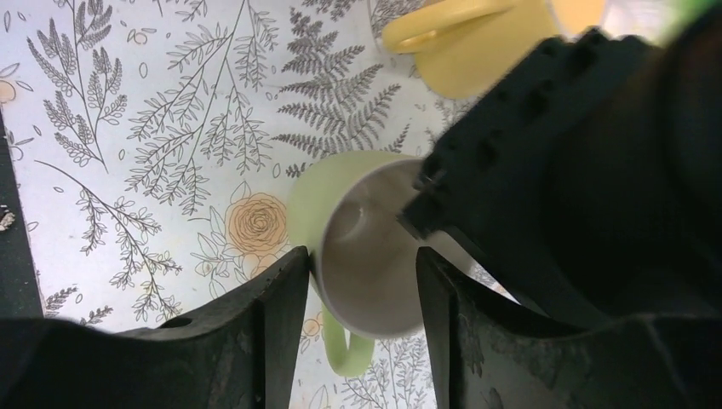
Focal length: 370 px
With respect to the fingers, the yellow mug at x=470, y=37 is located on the right.
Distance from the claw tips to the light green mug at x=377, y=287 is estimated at 3.7 cm.
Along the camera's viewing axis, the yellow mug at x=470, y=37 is 22.3 cm out.
